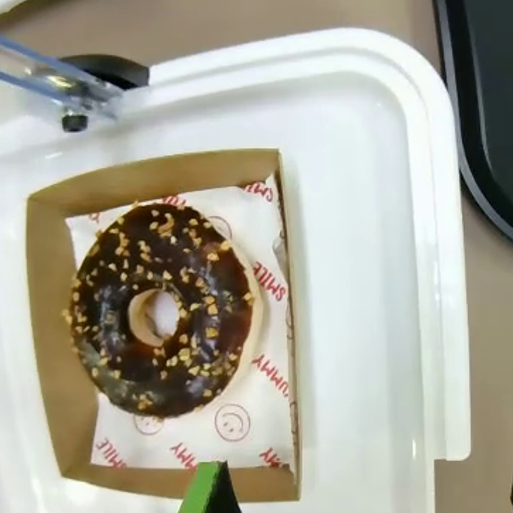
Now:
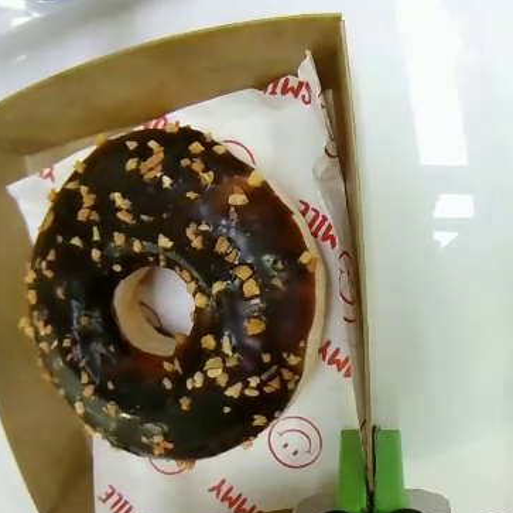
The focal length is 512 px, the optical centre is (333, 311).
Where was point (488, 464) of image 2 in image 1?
[343, 450]
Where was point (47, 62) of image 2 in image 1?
[70, 162]
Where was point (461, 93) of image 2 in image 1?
[320, 200]
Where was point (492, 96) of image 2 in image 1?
[340, 201]
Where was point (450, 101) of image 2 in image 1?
[313, 205]
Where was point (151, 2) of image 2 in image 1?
[138, 132]
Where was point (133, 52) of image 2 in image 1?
[122, 173]
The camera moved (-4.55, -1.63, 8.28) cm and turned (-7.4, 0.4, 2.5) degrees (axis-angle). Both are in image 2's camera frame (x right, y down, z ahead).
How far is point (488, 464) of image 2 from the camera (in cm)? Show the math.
Same point in image 1: (343, 450)
Lens distortion: too large to triangulate
Depth ~ 15.8 cm
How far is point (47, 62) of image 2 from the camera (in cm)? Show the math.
Same point in image 1: (70, 162)
Lens distortion: too large to triangulate
Depth ~ 14.5 cm
